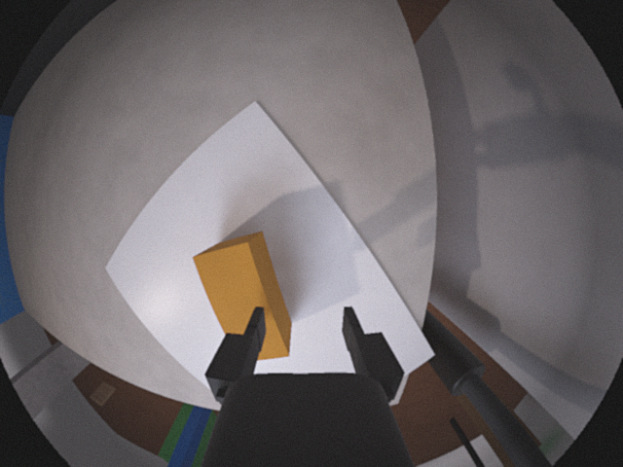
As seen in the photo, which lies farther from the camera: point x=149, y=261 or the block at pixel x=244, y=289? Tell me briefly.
Point x=149, y=261, I'd say.

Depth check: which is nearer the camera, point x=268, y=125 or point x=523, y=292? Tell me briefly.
Point x=268, y=125 is nearer.

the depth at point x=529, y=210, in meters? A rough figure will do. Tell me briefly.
Depth: 0.26 m.

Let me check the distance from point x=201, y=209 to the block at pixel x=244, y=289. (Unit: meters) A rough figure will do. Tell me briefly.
Approximately 0.11 m.

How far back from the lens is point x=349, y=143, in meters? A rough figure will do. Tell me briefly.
Maybe 0.20 m.

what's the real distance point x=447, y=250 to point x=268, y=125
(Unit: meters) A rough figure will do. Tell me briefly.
Estimated: 0.63 m.

